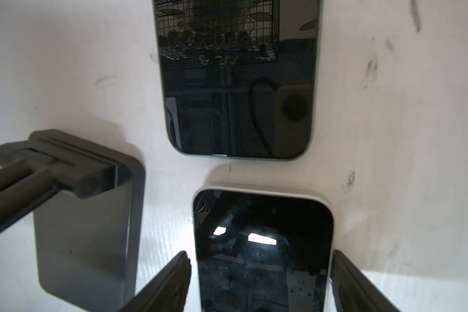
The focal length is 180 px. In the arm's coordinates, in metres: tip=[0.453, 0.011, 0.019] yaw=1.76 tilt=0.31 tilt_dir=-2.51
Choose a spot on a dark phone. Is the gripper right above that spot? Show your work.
Dark phone: pixel (238, 84)
Going straight down, the gripper lands at: (259, 262)
Offset right in the picture ≈ -0.011 m
Offset up in the picture ≈ 0.082 m
Picture right, in the arm's axes = (cos(yaw), sin(yaw)) = (cos(1.76), sin(1.76)) = (-0.188, 0.982)
Picture up, in the arm's axes = (-sin(yaw), cos(yaw)) = (-0.982, -0.188)
Move = offset right × picture right + offset up × picture up = -0.011 × (-0.188, 0.982) + 0.082 × (-0.982, -0.188) = (-0.078, -0.026) m
Goal = tip + move = (0.453, 0.011) + (-0.078, -0.026) = (0.375, -0.015) m
Distance to move = √((-0.078)² + (-0.026)²) = 0.082 m
Lined up (within 0.02 m)? 0.082 ≥ 0.02, so no
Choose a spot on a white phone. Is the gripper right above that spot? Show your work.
White phone: pixel (261, 213)
Going straight down, the gripper lands at: (259, 262)
Offset right in the picture ≈ 0.001 m
Offset up in the picture ≈ 0.026 m
Picture right, in the arm's axes = (cos(yaw), sin(yaw)) = (cos(1.76), sin(1.76)) = (-0.188, 0.982)
Picture up, in the arm's axes = (-sin(yaw), cos(yaw)) = (-0.982, -0.188)
Move = offset right × picture right + offset up × picture up = 0.001 × (-0.188, 0.982) + 0.026 × (-0.982, -0.188) = (-0.026, -0.004) m
Goal = tip + move = (0.453, 0.011) + (-0.026, -0.004) = (0.427, 0.007) m
Distance to move = √((-0.026)² + (-0.004)²) = 0.026 m
Lined up (within 0.02 m)? 0.026 ≥ 0.02, so no
